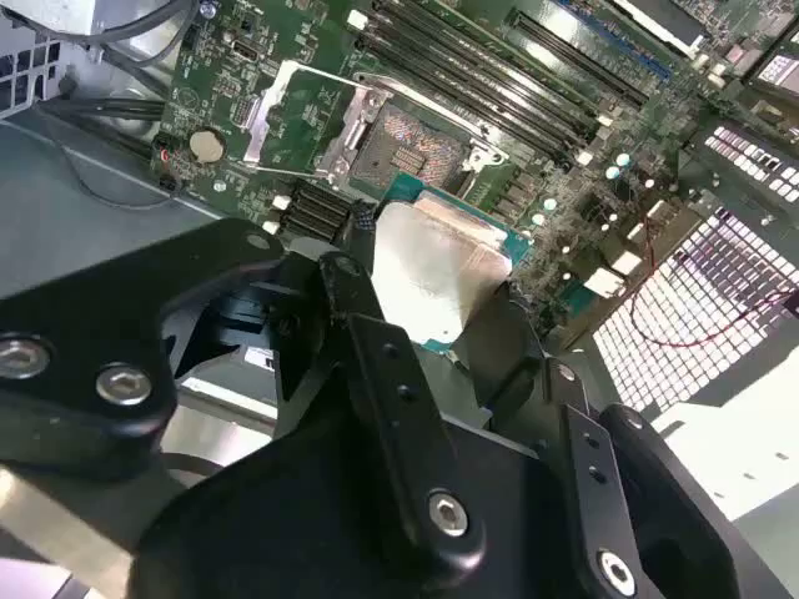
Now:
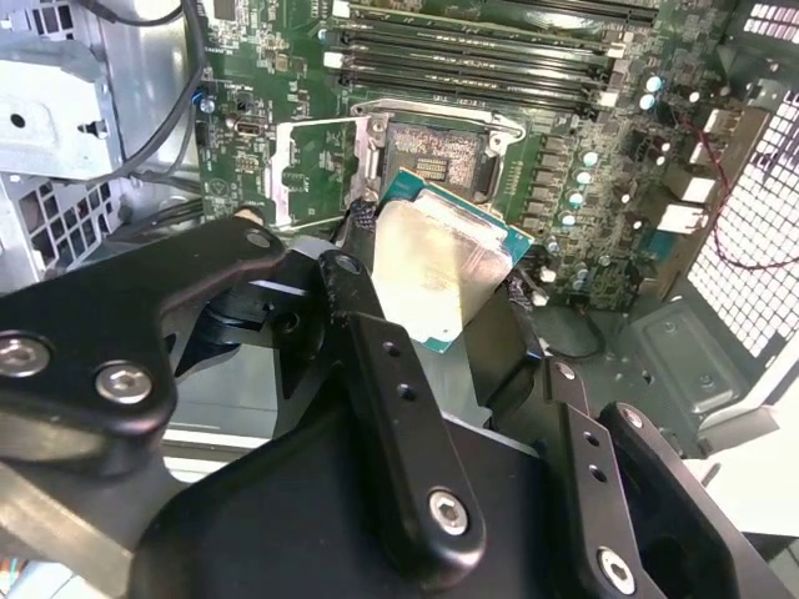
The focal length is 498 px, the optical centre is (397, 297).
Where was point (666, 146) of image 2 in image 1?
[613, 216]
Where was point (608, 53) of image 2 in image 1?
[599, 117]
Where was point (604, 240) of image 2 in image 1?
[534, 280]
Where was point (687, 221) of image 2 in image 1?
[608, 286]
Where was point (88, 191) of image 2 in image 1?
[35, 44]
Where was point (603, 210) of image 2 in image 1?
[543, 253]
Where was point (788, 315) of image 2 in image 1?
[668, 389]
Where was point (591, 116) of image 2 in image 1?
[564, 167]
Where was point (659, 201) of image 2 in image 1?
[592, 262]
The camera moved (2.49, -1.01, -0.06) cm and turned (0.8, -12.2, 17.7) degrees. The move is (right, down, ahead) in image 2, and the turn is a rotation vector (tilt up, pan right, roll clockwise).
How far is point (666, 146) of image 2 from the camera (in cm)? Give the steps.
In image 1: (613, 216)
Lens distortion: small
Without the rotation = (613, 216) rotated by (-0.8, 12.2, -17.7) degrees = (711, 127)
Shift in x = 711 - 666 = 45 px
Pixels from centre = 711 - 397 = 314 px
Depth = (focal length * move right - pixels from centre * move ahead) / shift = (498 * 2.49 - 314 * (-0.06)) / 45 = (1240.02 - (-18.84)) / 45 = 1258.86 / 45 = 28.0 cm
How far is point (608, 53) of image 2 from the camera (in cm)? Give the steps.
In image 1: (599, 117)
Lens distortion: small
Without the rotation = (599, 117) rotated by (-0.8, 12.2, -17.7) degrees = (659, 31)
Shift in x = 659 - 608 = 51 px
Pixels from centre = 659 - 397 = 262 px
Depth = (focal length * move right - pixels from centre * move ahead) / shift = (498 * 2.49 - 262 * (-0.06)) / 51 = (1240.02 - (-15.72)) / 51 = 1255.74 / 51 = 24.6 cm
